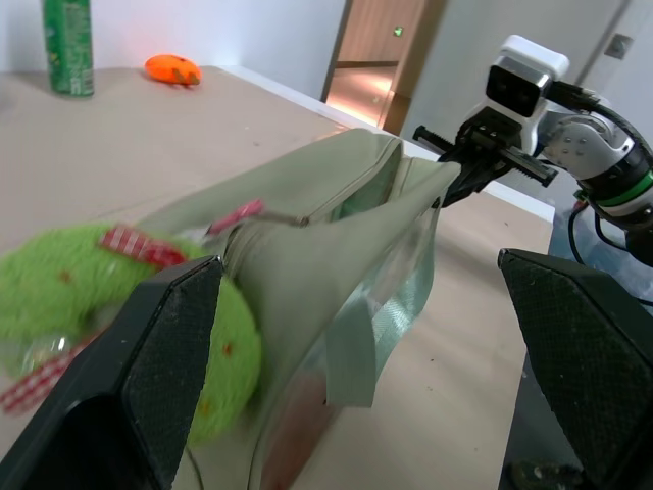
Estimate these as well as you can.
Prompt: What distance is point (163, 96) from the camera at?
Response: It's about 64.8 cm away.

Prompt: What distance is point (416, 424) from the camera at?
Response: It's about 27.2 cm away.

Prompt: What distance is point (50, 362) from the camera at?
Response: It's about 11.4 cm away.

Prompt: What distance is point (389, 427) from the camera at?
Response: It's about 26.4 cm away.

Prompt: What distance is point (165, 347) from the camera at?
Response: It's about 7.0 cm away.

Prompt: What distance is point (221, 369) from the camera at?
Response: It's about 11.5 cm away.

